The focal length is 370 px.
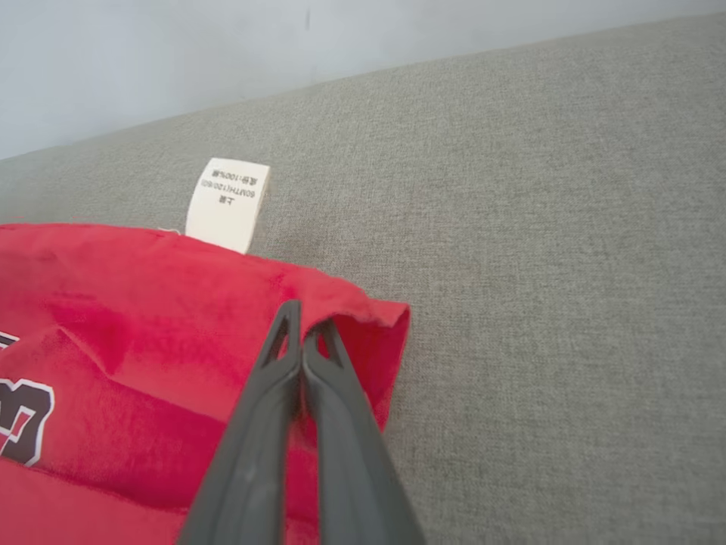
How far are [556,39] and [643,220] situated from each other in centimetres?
17.0

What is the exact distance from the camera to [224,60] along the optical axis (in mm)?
429

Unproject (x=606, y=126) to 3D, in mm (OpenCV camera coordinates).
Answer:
(110, -67, 187)

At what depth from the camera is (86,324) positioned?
16.3 cm

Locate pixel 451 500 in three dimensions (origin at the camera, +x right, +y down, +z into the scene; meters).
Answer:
(0.026, 0.068, 0.110)

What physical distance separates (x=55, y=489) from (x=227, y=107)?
0.303 m

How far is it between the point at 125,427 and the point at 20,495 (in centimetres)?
4.7

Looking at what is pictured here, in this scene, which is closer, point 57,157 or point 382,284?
point 382,284

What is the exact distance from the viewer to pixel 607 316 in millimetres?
133

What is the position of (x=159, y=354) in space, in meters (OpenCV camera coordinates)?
(-0.085, 0.034, 0.143)

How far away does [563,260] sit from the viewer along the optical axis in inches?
5.85

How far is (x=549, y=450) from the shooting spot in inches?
4.47

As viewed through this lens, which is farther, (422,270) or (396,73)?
(396,73)

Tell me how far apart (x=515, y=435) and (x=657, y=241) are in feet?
0.295

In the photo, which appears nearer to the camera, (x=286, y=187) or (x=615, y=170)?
(x=615, y=170)

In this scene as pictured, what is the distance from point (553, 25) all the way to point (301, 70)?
0.249 meters

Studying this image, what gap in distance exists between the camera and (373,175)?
201 mm

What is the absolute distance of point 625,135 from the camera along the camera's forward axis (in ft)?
0.592

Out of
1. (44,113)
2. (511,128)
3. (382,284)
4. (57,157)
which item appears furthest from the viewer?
(44,113)

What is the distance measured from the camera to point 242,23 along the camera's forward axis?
398 millimetres

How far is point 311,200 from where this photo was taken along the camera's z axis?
0.656ft

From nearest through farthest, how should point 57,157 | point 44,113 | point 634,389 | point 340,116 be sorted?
point 634,389 < point 340,116 < point 57,157 < point 44,113

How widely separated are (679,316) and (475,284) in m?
0.063
